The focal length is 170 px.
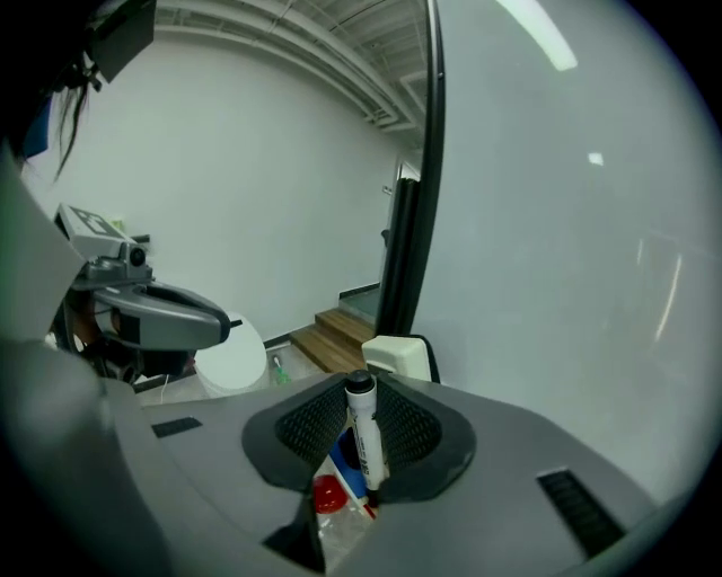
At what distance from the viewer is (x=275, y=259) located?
1339 millimetres

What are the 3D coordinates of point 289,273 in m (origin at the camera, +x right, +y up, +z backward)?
(-0.654, 0.131, -1.476)

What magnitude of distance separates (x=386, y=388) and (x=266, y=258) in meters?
1.452

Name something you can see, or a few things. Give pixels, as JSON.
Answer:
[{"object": "whiteboard", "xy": [564, 224]}, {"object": "marker", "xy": [367, 445]}, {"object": "red cap", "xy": [328, 494]}, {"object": "blue cap", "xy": [348, 460]}]

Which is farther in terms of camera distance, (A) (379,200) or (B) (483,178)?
(A) (379,200)

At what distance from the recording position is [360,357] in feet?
4.687

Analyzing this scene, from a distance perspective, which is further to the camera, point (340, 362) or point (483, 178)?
point (340, 362)

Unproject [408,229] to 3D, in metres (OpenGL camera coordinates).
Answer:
(0.040, 0.050, -0.138)

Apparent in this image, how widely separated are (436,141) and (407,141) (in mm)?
3155

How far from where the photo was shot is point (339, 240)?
183.5 centimetres

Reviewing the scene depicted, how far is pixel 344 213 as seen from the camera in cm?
177.8

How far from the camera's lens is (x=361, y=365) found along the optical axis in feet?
4.399

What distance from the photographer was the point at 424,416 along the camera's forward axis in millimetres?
60

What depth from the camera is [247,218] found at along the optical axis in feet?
3.483

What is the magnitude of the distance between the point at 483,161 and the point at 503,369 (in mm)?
142

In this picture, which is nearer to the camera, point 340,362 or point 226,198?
point 226,198

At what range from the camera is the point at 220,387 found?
58.5cm

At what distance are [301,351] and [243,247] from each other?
41.05 inches
